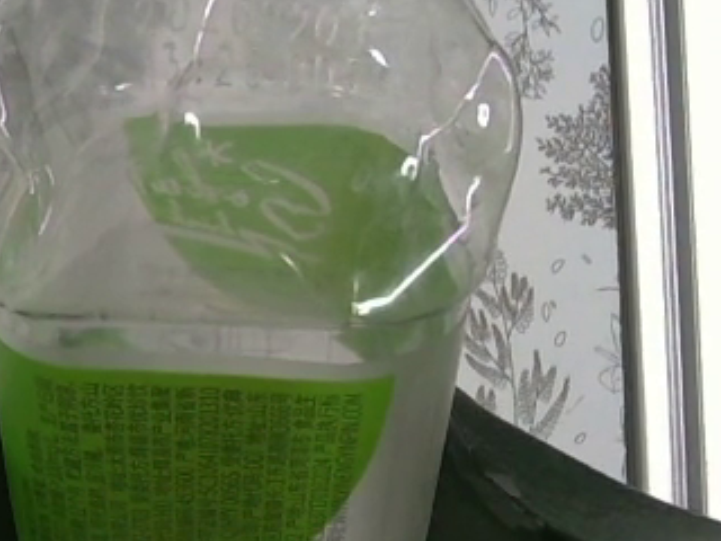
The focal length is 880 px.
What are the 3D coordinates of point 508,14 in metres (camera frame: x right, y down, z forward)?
(0.050, -0.088, 0.312)

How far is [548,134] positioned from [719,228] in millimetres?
63

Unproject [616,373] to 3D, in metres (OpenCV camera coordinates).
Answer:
(0.085, 0.035, 0.318)

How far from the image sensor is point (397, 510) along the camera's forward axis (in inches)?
3.69

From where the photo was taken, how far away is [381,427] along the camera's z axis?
0.085 meters

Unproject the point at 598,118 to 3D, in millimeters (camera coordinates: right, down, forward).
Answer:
(79, -52, 313)

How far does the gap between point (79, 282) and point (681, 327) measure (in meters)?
0.274

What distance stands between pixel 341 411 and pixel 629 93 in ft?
0.847

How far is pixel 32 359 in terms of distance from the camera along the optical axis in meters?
0.078

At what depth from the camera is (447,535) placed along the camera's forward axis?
9.8 cm

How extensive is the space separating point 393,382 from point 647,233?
251mm

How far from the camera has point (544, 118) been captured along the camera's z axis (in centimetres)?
31.3

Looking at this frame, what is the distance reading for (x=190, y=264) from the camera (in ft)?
0.256

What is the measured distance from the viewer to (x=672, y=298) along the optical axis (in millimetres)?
316

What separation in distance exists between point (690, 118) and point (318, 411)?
26.4 centimetres

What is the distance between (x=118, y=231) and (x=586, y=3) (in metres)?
0.266

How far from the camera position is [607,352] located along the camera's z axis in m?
0.318

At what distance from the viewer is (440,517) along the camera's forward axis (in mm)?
100
